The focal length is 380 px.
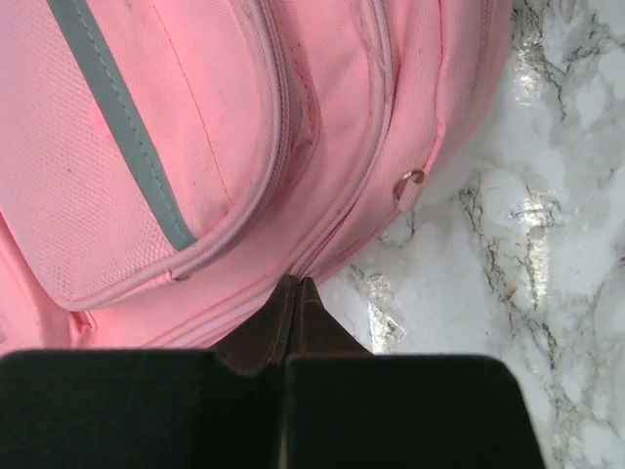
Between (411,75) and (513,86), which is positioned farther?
(513,86)

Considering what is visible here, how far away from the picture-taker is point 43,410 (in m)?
0.03

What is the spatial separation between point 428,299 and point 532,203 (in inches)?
3.36

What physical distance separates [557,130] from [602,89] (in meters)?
0.03

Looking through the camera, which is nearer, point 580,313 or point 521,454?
point 521,454

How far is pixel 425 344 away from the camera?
0.836 feet

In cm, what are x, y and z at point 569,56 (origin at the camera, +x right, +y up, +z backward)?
(14.1, 10.1, -20.9)

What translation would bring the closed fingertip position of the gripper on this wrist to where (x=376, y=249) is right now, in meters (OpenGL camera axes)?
(0.047, 0.012, -0.104)

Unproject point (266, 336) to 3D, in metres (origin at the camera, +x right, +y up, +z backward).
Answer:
(-0.011, -0.023, -0.089)

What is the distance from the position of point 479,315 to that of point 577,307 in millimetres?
55

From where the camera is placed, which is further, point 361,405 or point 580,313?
point 580,313

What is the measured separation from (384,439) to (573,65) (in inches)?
9.92

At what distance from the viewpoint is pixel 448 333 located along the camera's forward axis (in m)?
0.25

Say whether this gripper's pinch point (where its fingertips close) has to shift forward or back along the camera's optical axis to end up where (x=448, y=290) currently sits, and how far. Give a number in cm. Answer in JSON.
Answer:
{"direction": "forward", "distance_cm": 9.6}

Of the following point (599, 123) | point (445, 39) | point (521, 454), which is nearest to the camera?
point (521, 454)

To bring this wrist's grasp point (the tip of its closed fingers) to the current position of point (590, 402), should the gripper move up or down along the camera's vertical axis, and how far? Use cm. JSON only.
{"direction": "down", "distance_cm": 8.2}

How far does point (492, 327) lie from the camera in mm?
242

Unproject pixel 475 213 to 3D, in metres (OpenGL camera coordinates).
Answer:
(0.098, 0.016, -0.234)

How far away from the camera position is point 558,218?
0.22m

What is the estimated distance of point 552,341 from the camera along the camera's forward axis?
0.769 feet

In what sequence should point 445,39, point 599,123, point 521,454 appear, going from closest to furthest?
point 521,454 < point 445,39 < point 599,123

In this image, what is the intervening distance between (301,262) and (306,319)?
5.7 cm

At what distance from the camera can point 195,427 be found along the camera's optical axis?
0.115 ft

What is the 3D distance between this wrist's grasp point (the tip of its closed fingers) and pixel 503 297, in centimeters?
15.3

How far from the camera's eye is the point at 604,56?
0.20 metres

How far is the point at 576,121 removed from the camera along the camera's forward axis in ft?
0.70
